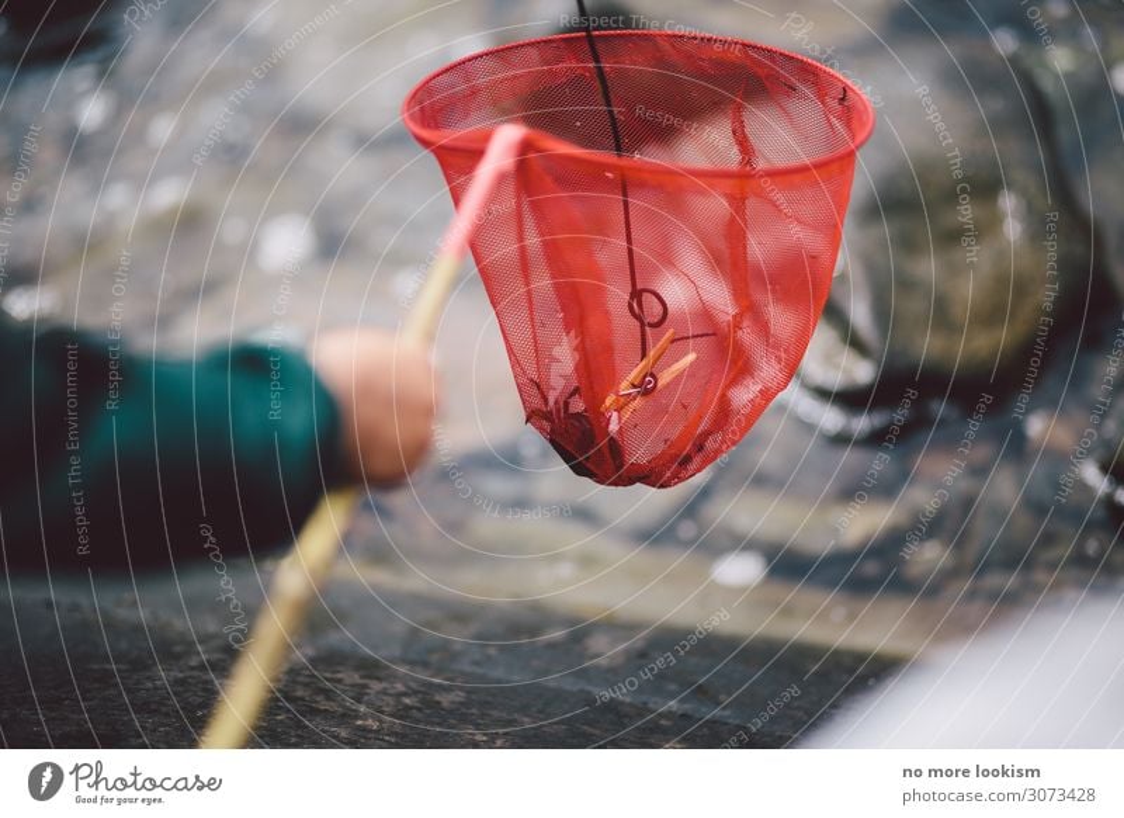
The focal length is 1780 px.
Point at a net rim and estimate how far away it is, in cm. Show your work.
Position in the image: (616, 160)
Edge pixels: (405, 110), (873, 122)
Apparent size = √((873 - 405)² + (122 - 110)²) = 468 px
Physical size ≈ 19.1 cm
Distance = focal length × physical size / apparent size = 1780 × 19.1 / 468 = 72.6 cm
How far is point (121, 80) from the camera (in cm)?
122.4
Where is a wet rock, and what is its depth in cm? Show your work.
Position in the image: (947, 231)
Edge pixels: (919, 385), (987, 34)
Apparent size = √((987 - 919)² + (385 - 34)²) = 358 px
Physical size ≈ 22.3 cm
Distance = focal length × physical size / apparent size = 1780 × 22.3 / 358 = 110.9 cm
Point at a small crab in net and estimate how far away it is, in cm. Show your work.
Position in the image: (573, 435)
Edge pixels: (531, 382), (618, 472)
Apparent size = √((618 - 531)² + (472 - 382)²) = 125 px
Physical size ≈ 5.4 cm
Distance = focal length × physical size / apparent size = 1780 × 5.4 / 125 = 76.9 cm
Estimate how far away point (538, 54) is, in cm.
78.7
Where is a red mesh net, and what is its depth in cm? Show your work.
Position in the image: (686, 225)
Edge pixels: (631, 31), (673, 482)
Apparent size = √((673 - 631)² + (482 - 31)²) = 453 px
Physical size ≈ 19.3 cm
Distance = focal length × physical size / apparent size = 1780 × 19.3 / 453 = 75.8 cm
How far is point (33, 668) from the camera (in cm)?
88.6
